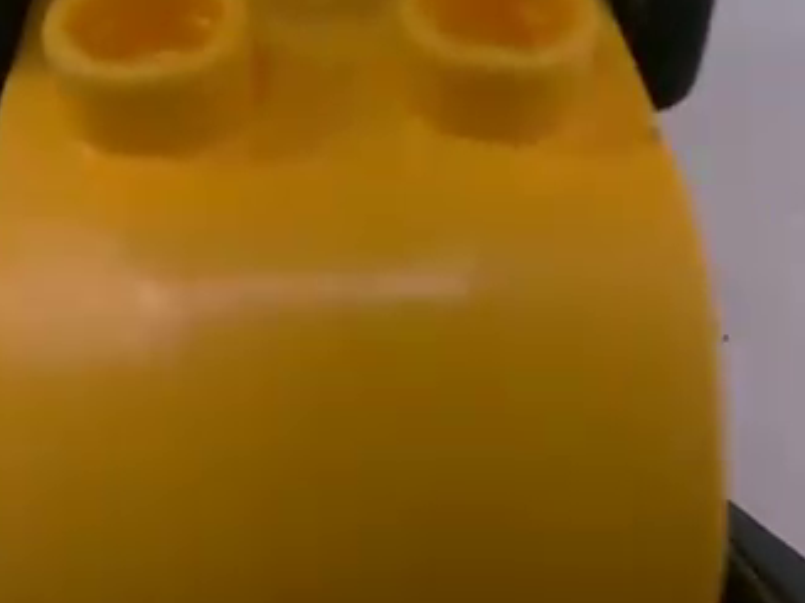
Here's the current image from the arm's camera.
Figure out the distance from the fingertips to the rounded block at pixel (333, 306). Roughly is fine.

approximately 6 centimetres

